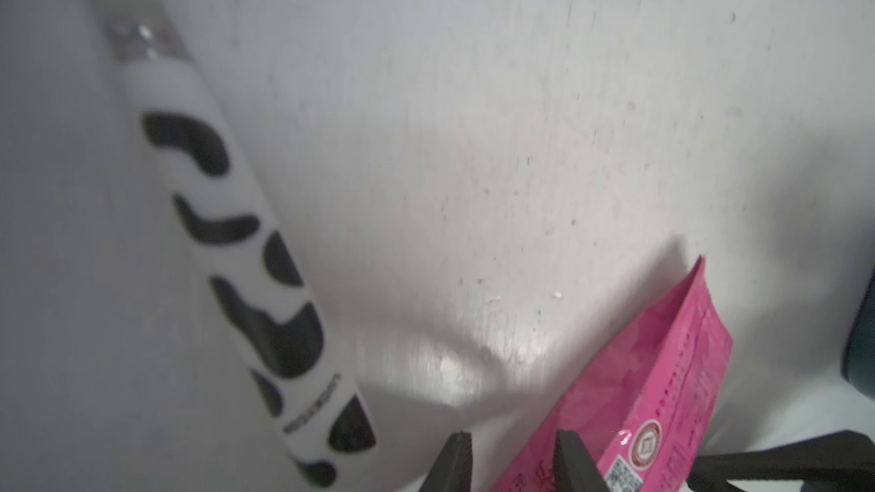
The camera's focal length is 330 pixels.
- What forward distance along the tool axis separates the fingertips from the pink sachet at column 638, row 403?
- Around 0.5 inches forward.
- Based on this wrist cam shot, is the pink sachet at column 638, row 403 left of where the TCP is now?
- nope
